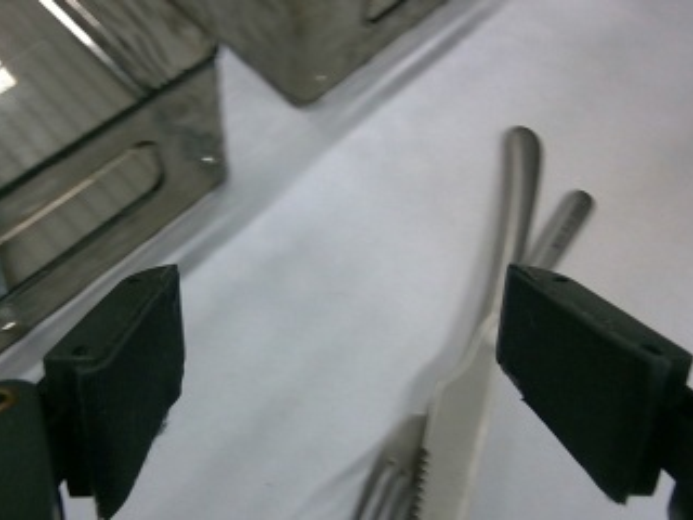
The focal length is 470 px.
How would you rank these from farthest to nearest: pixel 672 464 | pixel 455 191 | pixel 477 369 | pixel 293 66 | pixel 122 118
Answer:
pixel 455 191 > pixel 293 66 > pixel 477 369 > pixel 122 118 > pixel 672 464

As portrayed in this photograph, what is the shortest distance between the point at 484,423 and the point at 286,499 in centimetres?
8.2

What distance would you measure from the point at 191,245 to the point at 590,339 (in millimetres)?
163

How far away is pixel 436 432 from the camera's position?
0.175 meters

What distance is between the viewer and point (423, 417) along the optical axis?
0.190 metres

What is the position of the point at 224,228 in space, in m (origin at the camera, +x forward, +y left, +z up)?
(0.205, 0.055, 0.014)

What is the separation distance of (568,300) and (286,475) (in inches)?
5.21

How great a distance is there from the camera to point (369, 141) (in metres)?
0.232

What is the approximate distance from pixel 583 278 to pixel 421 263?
75 mm

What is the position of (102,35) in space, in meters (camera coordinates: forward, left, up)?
(0.218, 0.118, 0.109)

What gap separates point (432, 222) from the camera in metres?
0.222

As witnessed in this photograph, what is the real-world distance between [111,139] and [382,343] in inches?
5.01

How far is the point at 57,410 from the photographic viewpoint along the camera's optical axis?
6.2 centimetres

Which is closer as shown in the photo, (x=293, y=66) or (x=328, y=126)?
(x=293, y=66)

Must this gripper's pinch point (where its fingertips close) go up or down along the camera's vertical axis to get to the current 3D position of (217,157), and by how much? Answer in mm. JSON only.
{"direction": "up", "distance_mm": 50}

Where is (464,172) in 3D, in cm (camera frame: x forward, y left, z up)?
(23.4, -5.7, 4.2)

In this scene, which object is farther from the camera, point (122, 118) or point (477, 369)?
point (477, 369)

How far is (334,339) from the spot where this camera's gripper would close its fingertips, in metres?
0.086

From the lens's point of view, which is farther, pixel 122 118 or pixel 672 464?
pixel 122 118

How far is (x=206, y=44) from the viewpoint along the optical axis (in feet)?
0.485

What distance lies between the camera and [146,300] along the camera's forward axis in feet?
0.254

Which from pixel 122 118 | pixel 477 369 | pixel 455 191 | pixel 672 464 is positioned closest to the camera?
pixel 672 464

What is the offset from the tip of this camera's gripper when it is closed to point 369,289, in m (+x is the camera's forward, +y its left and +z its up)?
(0.092, -0.010, -0.005)

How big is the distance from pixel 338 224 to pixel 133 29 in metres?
0.119

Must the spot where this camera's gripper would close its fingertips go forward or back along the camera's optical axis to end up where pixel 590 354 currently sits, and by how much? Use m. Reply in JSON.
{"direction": "back", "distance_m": 0.038}

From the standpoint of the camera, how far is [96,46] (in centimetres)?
22.4

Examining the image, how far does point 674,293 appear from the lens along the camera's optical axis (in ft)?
0.745
